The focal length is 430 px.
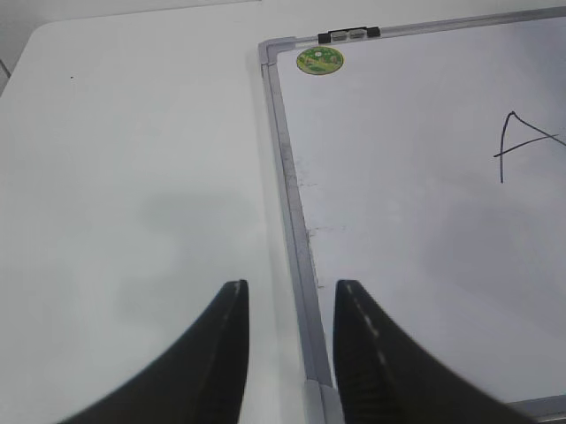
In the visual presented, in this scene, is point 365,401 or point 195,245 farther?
point 195,245

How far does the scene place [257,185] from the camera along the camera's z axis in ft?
1.318

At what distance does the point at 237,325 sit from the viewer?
0.097 metres

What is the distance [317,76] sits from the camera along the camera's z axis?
19.50 inches

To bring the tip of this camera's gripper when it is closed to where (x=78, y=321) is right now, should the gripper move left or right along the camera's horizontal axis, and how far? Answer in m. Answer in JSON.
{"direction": "left", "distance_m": 0.156}

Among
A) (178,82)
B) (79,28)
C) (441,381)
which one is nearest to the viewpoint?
(441,381)

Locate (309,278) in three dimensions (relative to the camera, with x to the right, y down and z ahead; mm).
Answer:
(21, 63, 339)

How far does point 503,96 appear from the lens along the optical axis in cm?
45.5

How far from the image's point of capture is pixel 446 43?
52.0cm

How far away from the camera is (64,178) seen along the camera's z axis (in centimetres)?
42.0

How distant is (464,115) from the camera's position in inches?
17.39

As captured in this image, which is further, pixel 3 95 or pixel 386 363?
pixel 3 95

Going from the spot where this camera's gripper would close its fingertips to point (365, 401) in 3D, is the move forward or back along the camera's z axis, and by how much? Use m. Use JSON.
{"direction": "back", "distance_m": 0.036}

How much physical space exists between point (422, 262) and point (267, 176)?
0.517 feet

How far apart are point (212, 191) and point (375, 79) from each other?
226mm

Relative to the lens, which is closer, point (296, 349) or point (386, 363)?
point (386, 363)

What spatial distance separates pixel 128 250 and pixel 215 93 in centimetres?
21.1

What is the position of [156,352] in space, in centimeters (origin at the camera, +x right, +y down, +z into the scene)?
(-9.0, 11.0, 31.1)

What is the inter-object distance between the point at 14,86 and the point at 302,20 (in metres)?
0.361

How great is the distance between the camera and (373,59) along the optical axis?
0.509 metres

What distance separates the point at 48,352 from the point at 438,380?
32.1cm

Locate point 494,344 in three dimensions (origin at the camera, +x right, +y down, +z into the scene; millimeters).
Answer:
(144, 100, 300)

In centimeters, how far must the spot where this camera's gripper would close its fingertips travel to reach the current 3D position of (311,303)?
21.1

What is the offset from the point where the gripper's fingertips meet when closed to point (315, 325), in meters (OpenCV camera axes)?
(0.020, 0.057, 0.195)

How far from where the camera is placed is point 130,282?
1.137ft

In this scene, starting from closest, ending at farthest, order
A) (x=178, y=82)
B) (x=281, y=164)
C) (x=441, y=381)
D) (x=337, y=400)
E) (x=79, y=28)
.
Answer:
(x=441, y=381), (x=337, y=400), (x=281, y=164), (x=178, y=82), (x=79, y=28)

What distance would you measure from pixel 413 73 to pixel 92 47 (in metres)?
0.400
